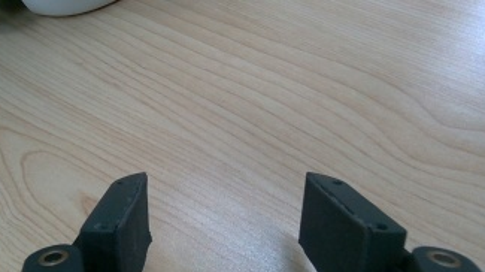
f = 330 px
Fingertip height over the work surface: 0.7 inches.
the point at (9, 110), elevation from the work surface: 0.0 inches.
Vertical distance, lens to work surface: 4.7 inches.
